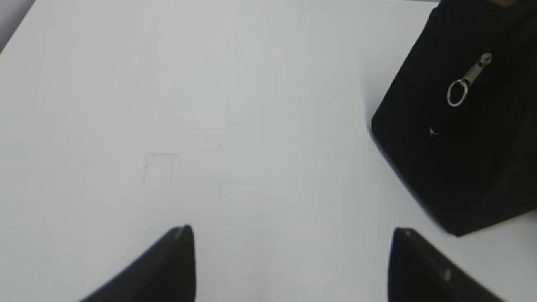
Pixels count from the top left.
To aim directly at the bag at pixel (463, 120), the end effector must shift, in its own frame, down.
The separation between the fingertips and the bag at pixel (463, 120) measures 26.4 cm.
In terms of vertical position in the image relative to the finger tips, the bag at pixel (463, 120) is further up.
